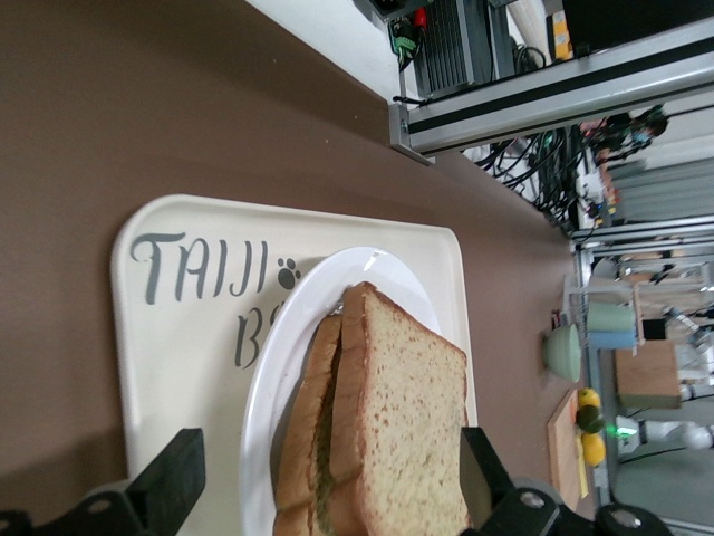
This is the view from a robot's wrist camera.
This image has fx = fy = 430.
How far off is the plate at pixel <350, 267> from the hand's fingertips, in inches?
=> 4.8
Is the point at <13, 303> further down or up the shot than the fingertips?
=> up
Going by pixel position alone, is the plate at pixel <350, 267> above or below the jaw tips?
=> above
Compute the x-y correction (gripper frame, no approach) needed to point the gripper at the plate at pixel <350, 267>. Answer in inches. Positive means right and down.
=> [0.2, -2.2]
